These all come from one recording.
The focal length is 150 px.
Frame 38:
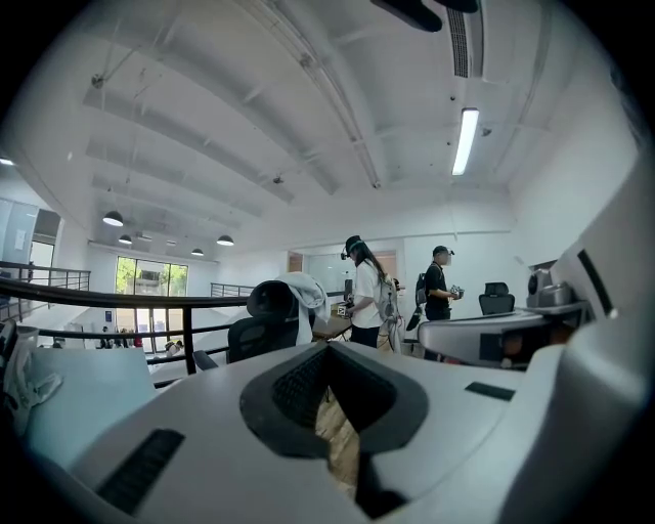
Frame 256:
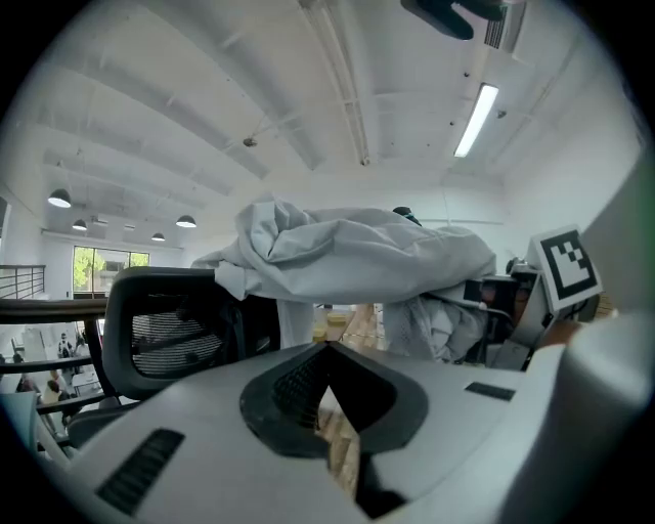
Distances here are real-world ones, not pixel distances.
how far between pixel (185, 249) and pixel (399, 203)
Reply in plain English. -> A string stretched from pixel (185, 249) to pixel (399, 203) would measure 8.06 m.
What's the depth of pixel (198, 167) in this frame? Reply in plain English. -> Pixel (198, 167) sits 2.85 m from the camera.
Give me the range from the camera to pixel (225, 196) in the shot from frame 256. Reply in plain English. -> Pixel (225, 196) in the shot from frame 256 is at a depth of 4.34 m.
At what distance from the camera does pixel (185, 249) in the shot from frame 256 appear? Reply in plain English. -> In camera coordinates, pixel (185, 249) in the shot from frame 256 has a depth of 5.38 m.
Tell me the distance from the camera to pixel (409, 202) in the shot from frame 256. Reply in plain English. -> Pixel (409, 202) in the shot from frame 256 appears at a camera distance of 2.59 m.
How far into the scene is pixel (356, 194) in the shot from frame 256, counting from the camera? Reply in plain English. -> Along the camera's viewing axis, pixel (356, 194) in the shot from frame 256 is 2.95 m out.
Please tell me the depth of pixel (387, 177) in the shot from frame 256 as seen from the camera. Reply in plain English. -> As far as I can tell, pixel (387, 177) in the shot from frame 256 is 2.72 m from the camera.
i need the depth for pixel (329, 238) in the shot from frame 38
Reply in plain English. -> The range from the camera to pixel (329, 238) in the shot from frame 38 is 3.93 m.
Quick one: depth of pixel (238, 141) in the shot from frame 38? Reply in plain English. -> Pixel (238, 141) in the shot from frame 38 sits 2.34 m from the camera.
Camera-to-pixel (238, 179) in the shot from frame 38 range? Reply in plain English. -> The depth at pixel (238, 179) in the shot from frame 38 is 3.45 m.
